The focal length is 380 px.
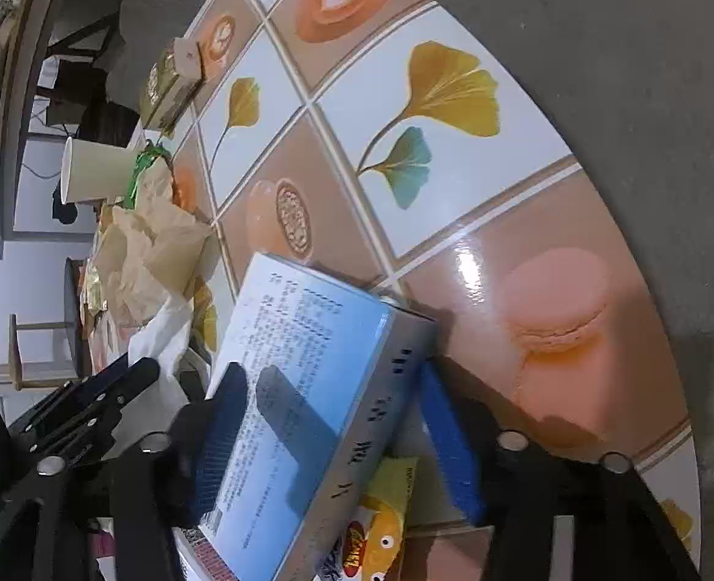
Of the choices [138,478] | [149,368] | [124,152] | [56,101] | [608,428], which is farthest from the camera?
[56,101]

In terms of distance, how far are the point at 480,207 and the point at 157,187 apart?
0.265m

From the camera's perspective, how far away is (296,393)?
118 mm

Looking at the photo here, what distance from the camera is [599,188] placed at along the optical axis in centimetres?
10.6

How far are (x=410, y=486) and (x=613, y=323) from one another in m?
0.087

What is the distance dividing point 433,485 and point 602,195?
0.118m

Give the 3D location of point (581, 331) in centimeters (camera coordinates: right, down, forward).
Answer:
(7.0, 1.3, 10.2)

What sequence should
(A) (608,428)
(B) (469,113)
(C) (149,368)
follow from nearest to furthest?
(A) (608,428), (B) (469,113), (C) (149,368)

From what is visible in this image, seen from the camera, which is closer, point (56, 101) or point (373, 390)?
point (373, 390)

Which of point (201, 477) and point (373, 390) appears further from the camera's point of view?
point (373, 390)

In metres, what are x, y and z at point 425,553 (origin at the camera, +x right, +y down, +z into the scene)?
(0.030, 0.106, 0.124)

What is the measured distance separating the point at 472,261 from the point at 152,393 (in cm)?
22.7

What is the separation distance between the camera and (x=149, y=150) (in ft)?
0.948

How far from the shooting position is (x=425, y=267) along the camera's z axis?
0.130 metres

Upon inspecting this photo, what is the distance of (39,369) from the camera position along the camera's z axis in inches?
50.14

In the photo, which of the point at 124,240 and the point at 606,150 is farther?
the point at 124,240

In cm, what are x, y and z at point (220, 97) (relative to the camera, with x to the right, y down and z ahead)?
(-9.5, -13.8, 23.2)

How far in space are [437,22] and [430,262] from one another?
10.5cm

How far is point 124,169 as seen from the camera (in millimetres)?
329

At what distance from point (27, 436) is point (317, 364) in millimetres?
209

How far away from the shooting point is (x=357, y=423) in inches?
4.29

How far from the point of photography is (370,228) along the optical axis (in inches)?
5.72

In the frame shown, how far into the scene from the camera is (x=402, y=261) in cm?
13.6
